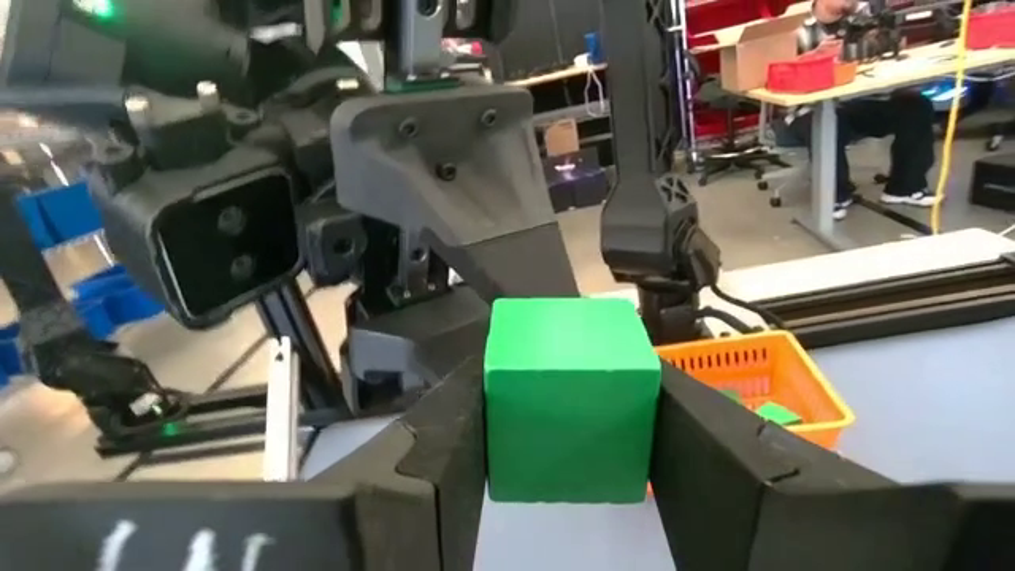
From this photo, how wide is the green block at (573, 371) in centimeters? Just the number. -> 2.9
